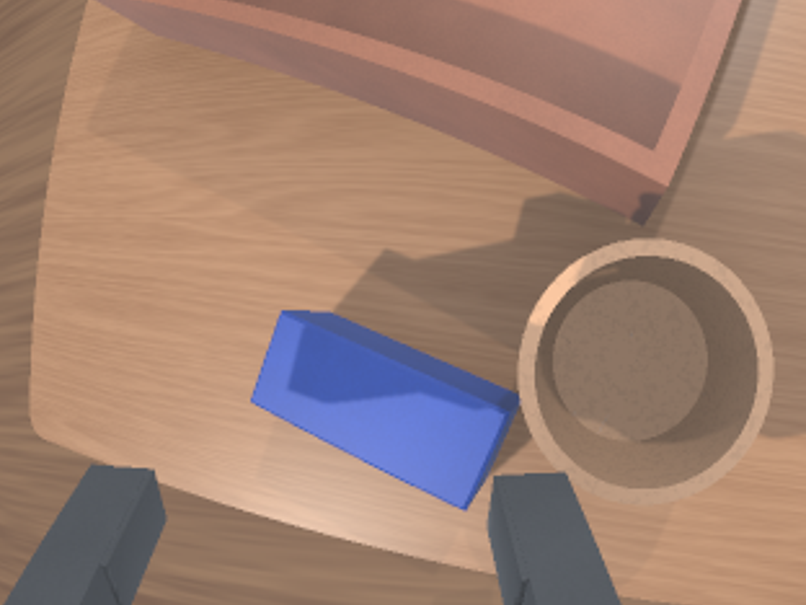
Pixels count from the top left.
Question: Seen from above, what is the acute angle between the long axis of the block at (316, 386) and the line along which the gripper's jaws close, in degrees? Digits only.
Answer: 22

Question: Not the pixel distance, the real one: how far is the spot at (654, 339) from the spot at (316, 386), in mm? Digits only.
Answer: 82

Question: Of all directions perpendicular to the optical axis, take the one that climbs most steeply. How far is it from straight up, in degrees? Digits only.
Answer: 73

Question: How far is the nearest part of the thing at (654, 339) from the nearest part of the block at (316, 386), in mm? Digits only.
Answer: 4

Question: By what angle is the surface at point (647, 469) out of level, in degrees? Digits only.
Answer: 89

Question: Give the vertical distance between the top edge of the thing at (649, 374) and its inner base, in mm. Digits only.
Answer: 38

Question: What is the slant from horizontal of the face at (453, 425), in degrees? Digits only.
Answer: 0

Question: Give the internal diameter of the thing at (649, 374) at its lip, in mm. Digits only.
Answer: 43

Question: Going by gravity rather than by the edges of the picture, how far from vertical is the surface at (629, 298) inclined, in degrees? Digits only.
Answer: 90

